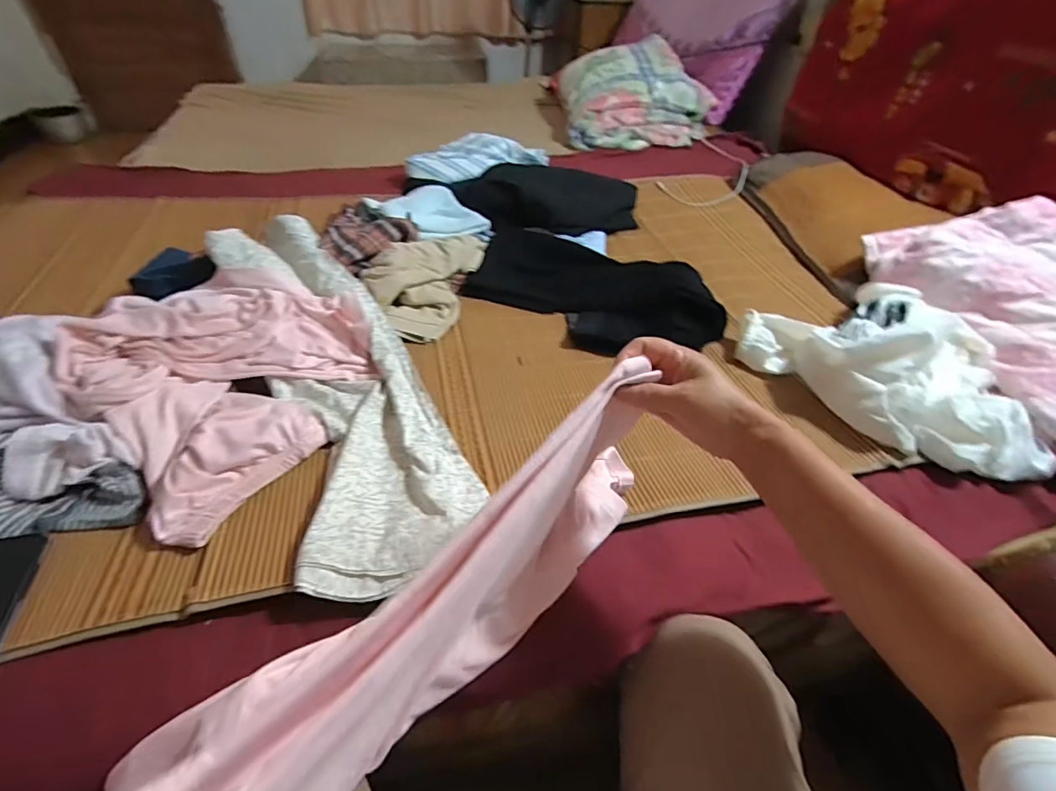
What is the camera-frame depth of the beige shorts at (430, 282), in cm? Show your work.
Opposite edges: (362, 270), (477, 269)
True size across the view ~ 20.5 cm
Size in pixels = sqrt((477 - 362)**2 + (270 - 269)**2) = 115 px
Focal length ~ 480 px
Depth = focal length * true size / size in pixels = 480 * 20.5 / 115 = 85.6 cm
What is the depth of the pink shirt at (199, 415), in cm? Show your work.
Opposite edges: (132, 461), (359, 311)
True size across the view ~ 35.9 cm
Size in pixels = sqrt((359 - 132)**2 + (461 - 311)**2) = 272 px
Depth = focal length * true size / size in pixels = 480 * 35.9 / 272 = 63.4 cm
